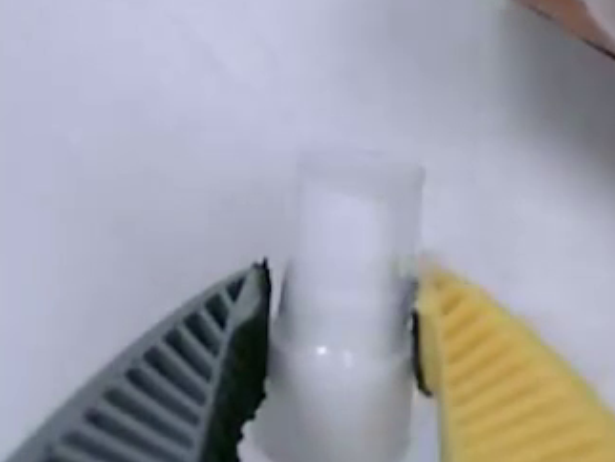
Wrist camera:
Tell me if the point at (316, 302) is nearer to the camera than 10 inches. Return a boolean.
True
Of the point at (230, 302) and the point at (182, 157), which is a longer way from the camera?
Out of the point at (230, 302) and the point at (182, 157), the one further from the camera is the point at (182, 157).
Which is farther from the spot the photo was taken from, the point at (430, 209) or the point at (90, 189)?
Checking the point at (430, 209) against the point at (90, 189), the farther from the camera turns out to be the point at (90, 189).
So how far away from us is the point at (296, 128) in this picture?
The depth of the point at (296, 128) is 7.7 inches.
Please compute the straight-line distance between the point at (589, 367) and the point at (182, 157).
The segment joining the point at (589, 367) and the point at (182, 157) has a length of 4.2 inches.
